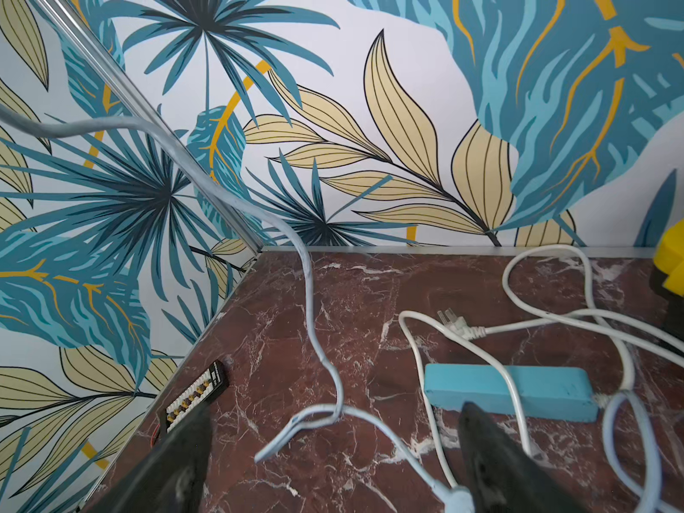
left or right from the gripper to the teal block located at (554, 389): Right.
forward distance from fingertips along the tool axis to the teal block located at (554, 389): 0.138 meters.
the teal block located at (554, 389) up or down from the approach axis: Down.
